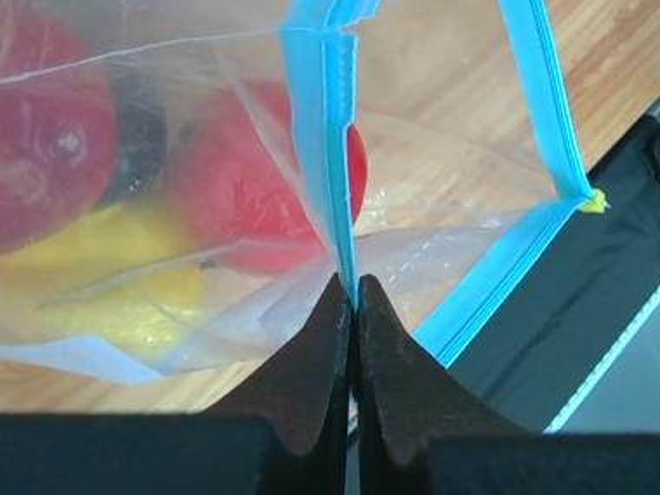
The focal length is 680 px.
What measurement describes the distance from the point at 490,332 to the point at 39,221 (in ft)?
1.007

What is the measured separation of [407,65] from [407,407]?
0.349 m

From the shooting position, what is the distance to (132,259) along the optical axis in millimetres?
258

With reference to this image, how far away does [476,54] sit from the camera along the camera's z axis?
0.425 meters

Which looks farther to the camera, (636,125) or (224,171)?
(636,125)

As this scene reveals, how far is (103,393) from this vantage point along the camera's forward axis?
352 millimetres

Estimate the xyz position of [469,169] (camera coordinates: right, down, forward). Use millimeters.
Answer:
(91, -51, 436)

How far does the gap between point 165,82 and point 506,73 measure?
25.9 cm

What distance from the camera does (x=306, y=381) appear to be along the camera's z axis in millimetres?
89

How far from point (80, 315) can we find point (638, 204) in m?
0.419

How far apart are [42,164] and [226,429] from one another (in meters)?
0.246

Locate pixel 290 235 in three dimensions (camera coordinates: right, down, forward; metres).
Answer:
(-0.015, -0.005, 0.259)

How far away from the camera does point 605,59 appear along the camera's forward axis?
478 mm

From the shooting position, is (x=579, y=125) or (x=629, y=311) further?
(x=629, y=311)

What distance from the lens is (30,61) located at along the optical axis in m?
0.250

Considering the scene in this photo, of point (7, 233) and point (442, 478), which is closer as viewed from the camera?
point (442, 478)

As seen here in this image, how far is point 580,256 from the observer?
0.490 m

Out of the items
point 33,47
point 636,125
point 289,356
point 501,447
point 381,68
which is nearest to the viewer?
point 501,447

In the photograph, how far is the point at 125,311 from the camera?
0.844 ft

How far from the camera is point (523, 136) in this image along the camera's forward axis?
0.452 metres

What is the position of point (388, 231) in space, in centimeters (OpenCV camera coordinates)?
(3.4, -1.0, 39.6)

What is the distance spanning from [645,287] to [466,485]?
1.809 feet

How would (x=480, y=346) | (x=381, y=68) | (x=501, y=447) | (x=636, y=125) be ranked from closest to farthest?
(x=501, y=447)
(x=381, y=68)
(x=480, y=346)
(x=636, y=125)
